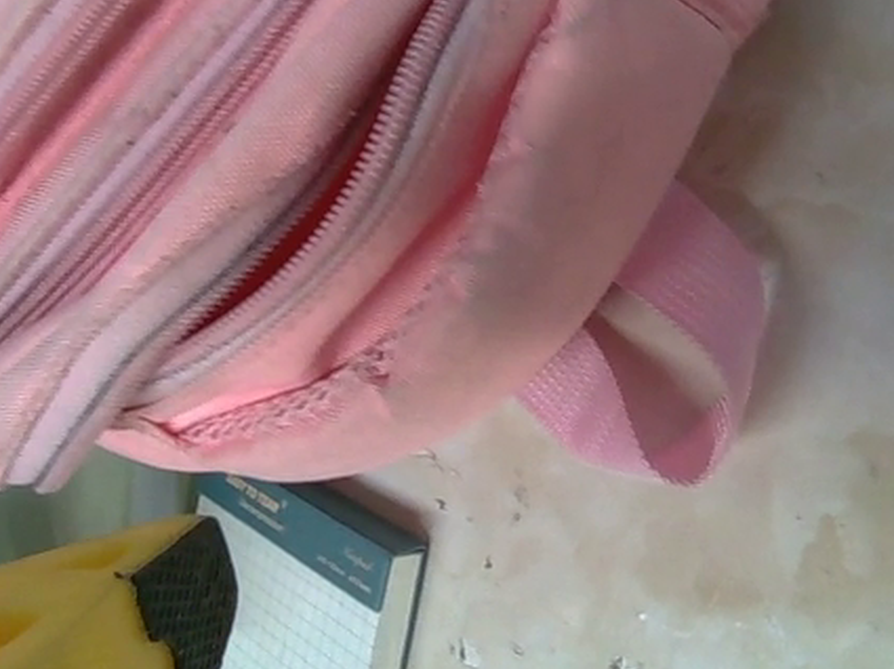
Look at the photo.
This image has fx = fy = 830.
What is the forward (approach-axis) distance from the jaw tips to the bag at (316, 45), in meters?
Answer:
0.069
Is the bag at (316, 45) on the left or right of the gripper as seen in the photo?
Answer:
left
